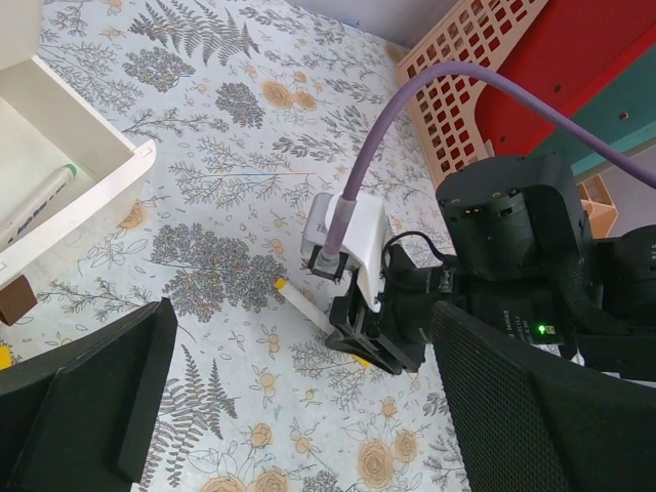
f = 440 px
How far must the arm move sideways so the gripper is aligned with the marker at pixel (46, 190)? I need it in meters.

left 0.186m

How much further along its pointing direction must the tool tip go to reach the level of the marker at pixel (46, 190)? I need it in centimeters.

roughly 15.6cm

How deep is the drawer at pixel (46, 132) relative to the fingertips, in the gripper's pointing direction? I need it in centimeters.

roughly 20.8cm

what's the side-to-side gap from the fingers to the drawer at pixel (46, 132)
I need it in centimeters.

left 20.1cm

